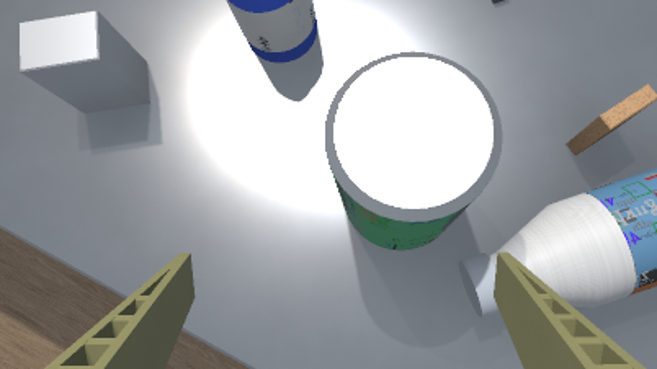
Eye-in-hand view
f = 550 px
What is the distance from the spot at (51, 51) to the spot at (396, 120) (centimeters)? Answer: 19.1
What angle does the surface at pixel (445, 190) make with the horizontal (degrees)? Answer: 0
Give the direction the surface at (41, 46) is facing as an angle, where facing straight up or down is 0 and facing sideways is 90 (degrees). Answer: 0
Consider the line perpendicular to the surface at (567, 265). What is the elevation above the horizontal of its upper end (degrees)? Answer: 66
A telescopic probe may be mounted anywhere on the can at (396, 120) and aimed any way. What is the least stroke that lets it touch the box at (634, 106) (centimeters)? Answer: 6.8
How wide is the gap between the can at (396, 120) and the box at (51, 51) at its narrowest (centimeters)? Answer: 13.1
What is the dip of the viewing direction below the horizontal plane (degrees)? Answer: 77
